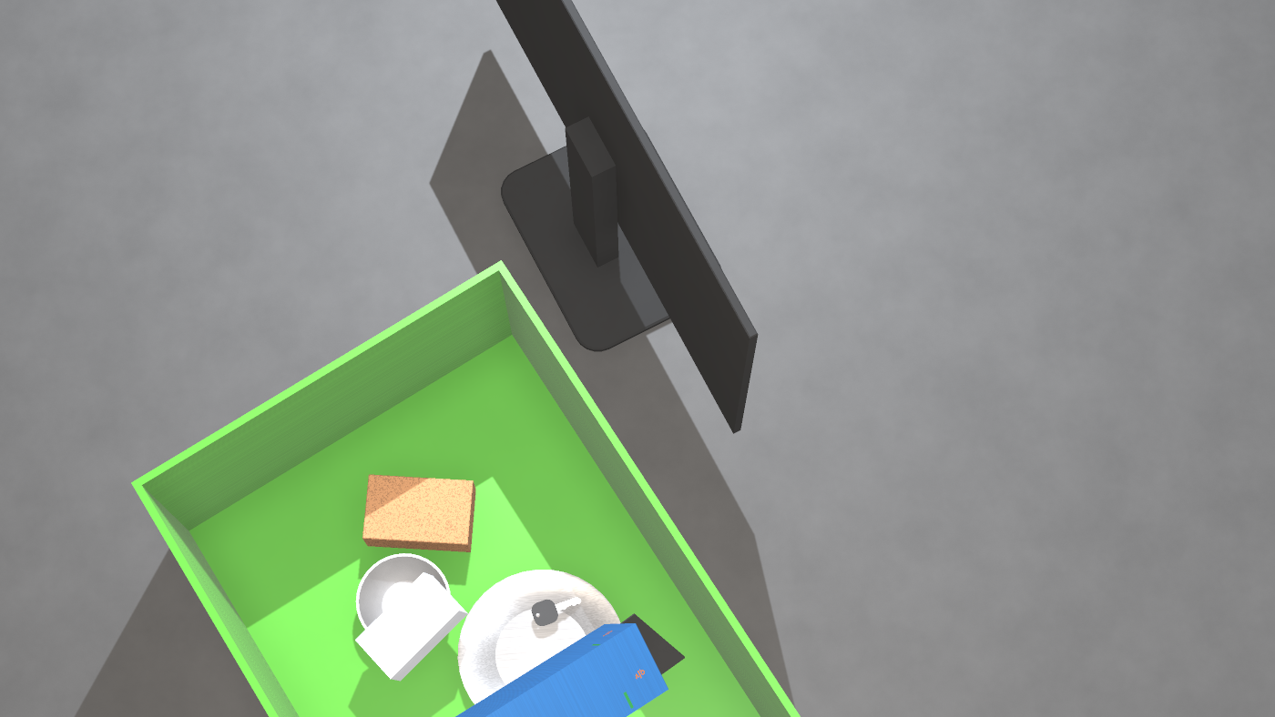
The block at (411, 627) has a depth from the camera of 2.11 m.
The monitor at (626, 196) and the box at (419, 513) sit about 0.39 m from each other.
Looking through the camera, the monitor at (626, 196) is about 2.06 m away.
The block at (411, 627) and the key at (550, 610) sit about 0.15 m from each other.
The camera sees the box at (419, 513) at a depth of 2.17 m.
